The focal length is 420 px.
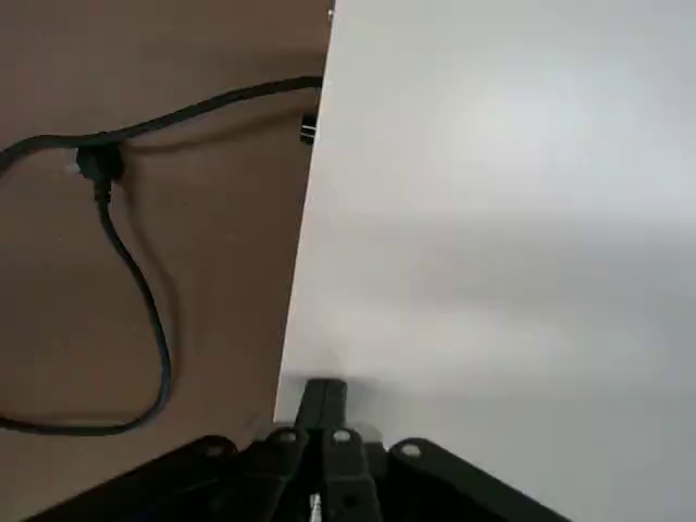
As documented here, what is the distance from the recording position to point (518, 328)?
0.152m

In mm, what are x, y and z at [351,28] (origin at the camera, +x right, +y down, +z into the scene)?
(1, -73, 129)

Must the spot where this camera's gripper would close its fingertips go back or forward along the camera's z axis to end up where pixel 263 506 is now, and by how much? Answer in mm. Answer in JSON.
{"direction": "back", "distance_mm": 79}

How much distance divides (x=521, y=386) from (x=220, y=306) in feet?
0.896

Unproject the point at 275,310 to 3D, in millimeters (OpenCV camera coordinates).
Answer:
(-64, 38, 367)

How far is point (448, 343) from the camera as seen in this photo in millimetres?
152

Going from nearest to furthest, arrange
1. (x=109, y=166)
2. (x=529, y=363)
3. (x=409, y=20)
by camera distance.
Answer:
(x=409, y=20), (x=529, y=363), (x=109, y=166)

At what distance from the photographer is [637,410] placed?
0.160 meters

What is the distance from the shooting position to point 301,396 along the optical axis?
154mm

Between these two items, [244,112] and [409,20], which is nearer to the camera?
[409,20]

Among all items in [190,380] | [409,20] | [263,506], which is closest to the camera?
[263,506]

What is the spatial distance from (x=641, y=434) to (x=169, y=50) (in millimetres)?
371

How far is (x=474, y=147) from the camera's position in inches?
5.41

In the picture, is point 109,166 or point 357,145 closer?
point 357,145

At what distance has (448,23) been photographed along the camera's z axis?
0.129m

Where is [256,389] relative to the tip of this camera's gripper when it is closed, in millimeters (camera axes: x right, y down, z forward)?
(-77, 61, 227)

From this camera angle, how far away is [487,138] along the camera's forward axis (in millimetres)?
137

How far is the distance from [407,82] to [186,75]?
251 millimetres

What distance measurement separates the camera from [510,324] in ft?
0.497

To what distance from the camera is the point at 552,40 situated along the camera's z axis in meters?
0.130

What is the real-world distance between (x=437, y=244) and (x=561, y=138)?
5.3 cm

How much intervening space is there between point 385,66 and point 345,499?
11.9 cm

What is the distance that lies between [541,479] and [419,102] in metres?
0.149

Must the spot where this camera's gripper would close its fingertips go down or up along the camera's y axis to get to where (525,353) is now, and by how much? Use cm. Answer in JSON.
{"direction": "up", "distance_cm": 1.9}

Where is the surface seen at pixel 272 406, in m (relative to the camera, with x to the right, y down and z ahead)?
(-0.071, 0.128, 0.388)

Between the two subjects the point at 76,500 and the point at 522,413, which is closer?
the point at 76,500

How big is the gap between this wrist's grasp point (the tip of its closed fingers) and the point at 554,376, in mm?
85
